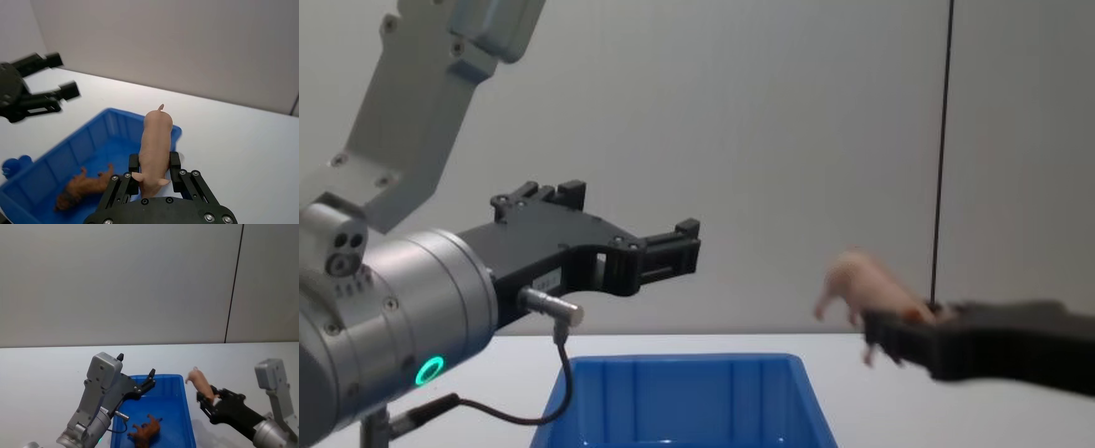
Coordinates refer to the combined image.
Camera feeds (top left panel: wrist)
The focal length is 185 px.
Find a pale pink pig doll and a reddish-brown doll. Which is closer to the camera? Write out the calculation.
Pale pink pig doll: pixel (155, 144), depth ≈ 15.8 cm
Reddish-brown doll: pixel (84, 187), depth ≈ 28.5 cm
Depths: 15.8 < 28.5
Closer: pale pink pig doll
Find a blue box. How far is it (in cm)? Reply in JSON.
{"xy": [60, 153], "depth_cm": 31.2}
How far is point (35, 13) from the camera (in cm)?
73.7
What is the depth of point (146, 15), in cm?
51.4
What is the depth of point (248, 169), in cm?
33.5
